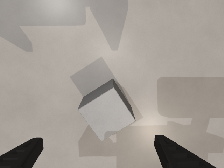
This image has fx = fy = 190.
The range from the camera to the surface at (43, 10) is 0.21 m.
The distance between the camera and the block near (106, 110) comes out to 0.20 m.
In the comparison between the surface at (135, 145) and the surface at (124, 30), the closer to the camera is the surface at (124, 30).
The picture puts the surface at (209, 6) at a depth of 0.22 m.
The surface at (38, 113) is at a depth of 0.24 m.
